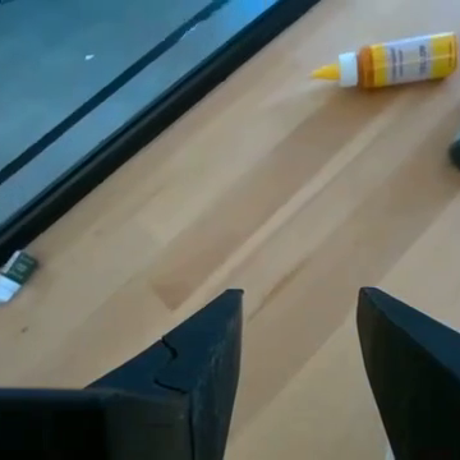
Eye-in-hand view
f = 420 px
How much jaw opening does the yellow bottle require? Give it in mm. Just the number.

34

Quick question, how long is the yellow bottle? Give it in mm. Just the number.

118

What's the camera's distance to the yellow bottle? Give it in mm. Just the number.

341

